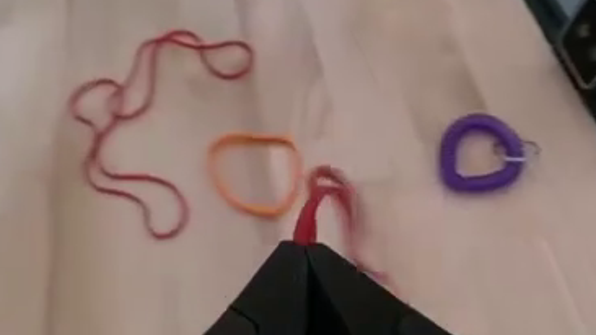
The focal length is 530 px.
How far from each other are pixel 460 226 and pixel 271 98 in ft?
0.469

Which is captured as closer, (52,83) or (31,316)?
(31,316)

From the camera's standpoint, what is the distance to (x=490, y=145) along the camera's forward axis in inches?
12.53

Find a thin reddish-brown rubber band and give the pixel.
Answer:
(313, 207)

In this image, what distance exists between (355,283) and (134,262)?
0.236 meters

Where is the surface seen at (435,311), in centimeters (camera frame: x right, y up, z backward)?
(6.9, -7.3, -27.1)

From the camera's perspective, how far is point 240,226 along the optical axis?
30.2 centimetres

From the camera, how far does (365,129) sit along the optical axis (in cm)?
33.3

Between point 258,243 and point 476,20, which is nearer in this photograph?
point 258,243

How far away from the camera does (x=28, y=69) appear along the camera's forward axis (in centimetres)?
37.9

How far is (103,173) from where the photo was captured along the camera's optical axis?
1.073 ft

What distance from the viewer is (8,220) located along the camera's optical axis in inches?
12.32

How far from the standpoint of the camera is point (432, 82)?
1.145 ft

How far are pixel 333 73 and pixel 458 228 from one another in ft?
0.432

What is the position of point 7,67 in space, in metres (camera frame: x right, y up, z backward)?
(-0.219, 0.076, -0.381)

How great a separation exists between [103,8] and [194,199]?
0.640 ft

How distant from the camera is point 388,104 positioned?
341mm

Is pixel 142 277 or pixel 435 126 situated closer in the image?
pixel 142 277
